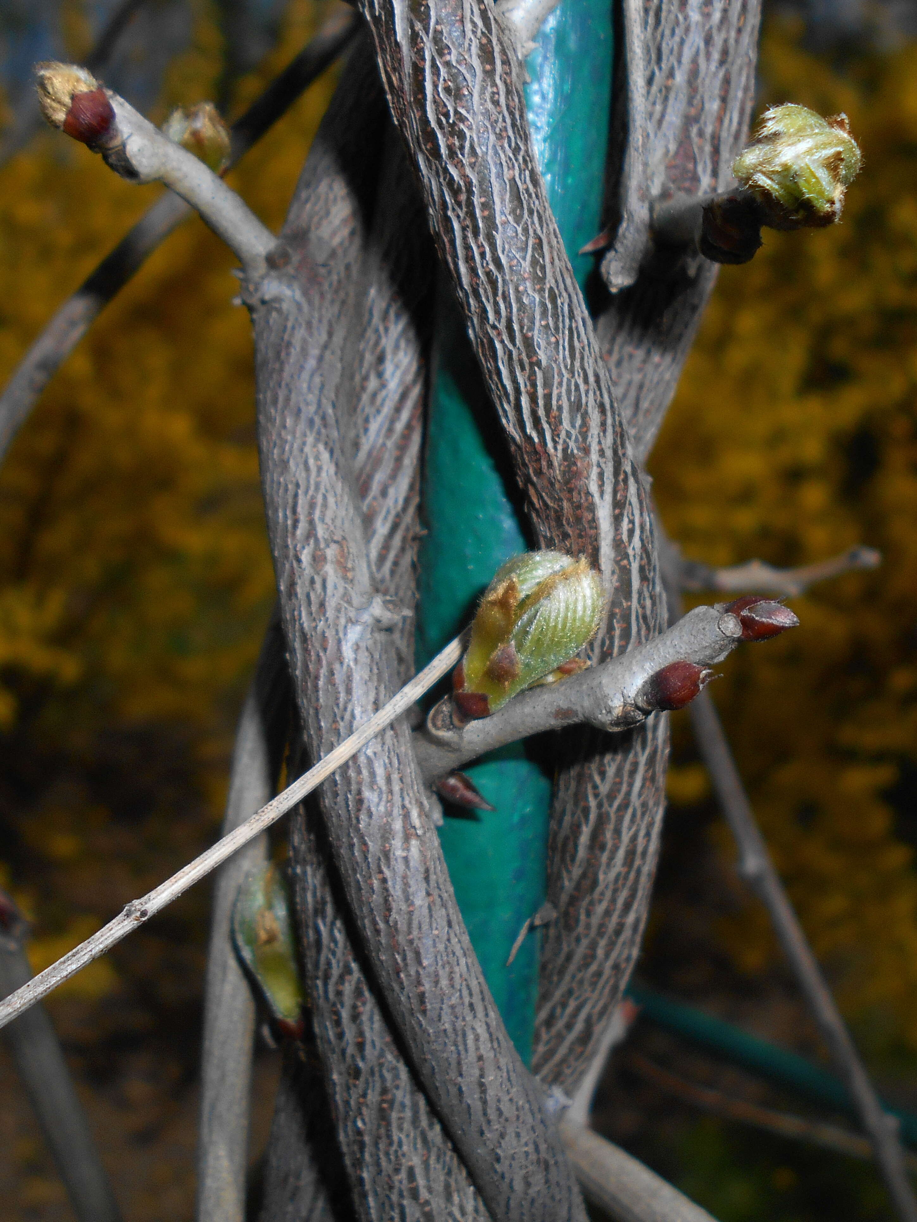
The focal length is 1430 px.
The segment joining the bud at branch tip at 73,101 and the bare branch at 587,692 has a length of 0.078 metres.
The bare branch at 587,692 is roughly 0.006 metres across.
The object referred to as the bare branch at 587,692 is roughly 0.038 metres long.
